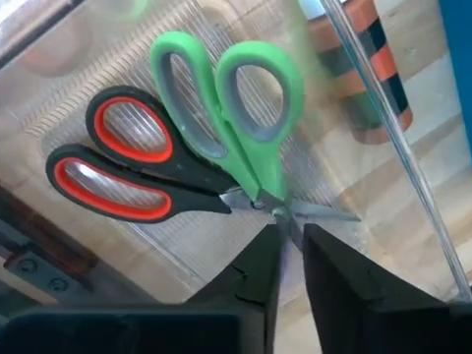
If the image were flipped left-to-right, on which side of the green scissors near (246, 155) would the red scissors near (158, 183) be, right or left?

Right

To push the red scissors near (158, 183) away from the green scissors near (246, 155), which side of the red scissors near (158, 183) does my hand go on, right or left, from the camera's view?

Right

